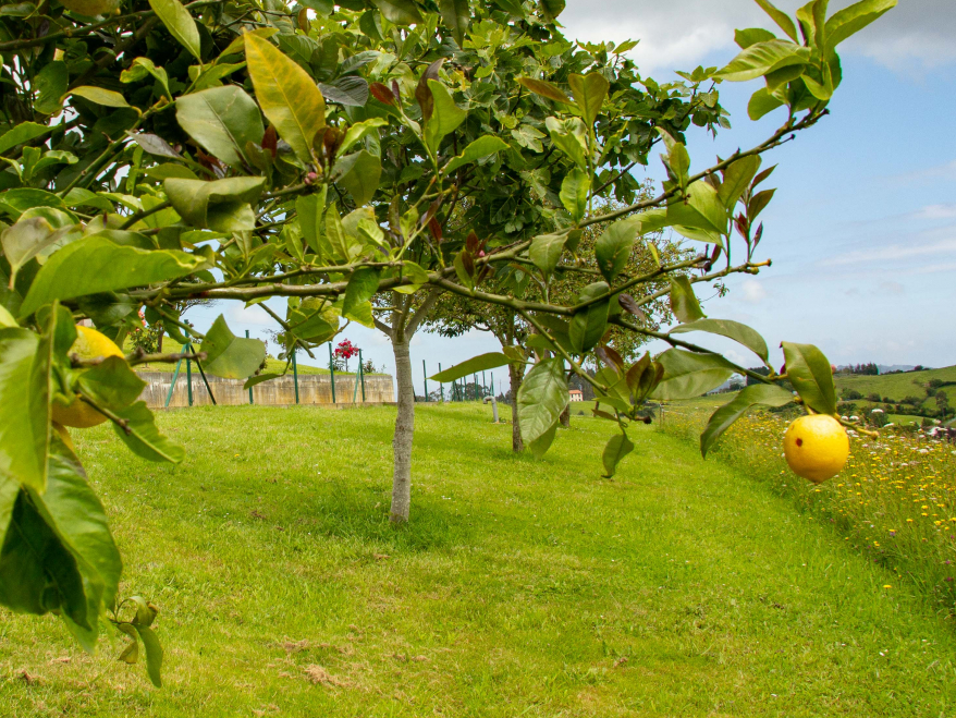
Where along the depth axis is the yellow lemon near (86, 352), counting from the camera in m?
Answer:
approximately 0.68 metres
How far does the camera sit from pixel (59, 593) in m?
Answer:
approximately 0.53 metres
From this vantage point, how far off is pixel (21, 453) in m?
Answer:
approximately 0.39 metres
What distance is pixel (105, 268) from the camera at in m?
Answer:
approximately 0.48 metres
